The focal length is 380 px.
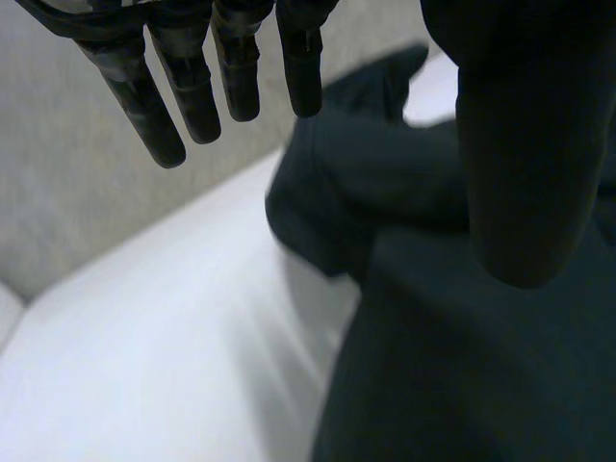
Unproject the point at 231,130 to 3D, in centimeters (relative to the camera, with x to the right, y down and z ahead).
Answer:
(-14.9, -19.9, 72.4)

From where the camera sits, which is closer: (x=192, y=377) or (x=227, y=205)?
(x=192, y=377)

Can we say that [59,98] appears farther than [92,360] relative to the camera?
Yes

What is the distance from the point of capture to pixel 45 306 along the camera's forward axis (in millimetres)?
542

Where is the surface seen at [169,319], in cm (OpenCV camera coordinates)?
(-13.6, 8.3, 36.9)

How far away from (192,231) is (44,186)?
1.070 ft

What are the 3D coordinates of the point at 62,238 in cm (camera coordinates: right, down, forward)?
(-45.0, 0.7, 68.4)

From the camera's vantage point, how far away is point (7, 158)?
610 mm

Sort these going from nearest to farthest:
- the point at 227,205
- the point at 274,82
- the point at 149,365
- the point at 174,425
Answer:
the point at 174,425 → the point at 149,365 → the point at 227,205 → the point at 274,82

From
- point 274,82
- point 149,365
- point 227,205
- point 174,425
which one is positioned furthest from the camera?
point 274,82

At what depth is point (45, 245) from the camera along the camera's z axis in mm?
678

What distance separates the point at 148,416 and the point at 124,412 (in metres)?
0.030

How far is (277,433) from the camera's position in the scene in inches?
8.76

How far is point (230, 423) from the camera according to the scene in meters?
0.240

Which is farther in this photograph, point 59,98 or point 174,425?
point 59,98

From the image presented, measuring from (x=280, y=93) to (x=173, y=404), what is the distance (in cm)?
60.8

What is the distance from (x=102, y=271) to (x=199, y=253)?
197mm

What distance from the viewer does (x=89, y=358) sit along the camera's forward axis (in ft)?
1.225

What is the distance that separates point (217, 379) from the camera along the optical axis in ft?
0.910

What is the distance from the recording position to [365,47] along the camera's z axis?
30.04 inches

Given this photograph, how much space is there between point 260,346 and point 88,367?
0.196m

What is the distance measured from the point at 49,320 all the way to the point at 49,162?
0.950ft

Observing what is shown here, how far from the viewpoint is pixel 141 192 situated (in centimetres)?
70.5
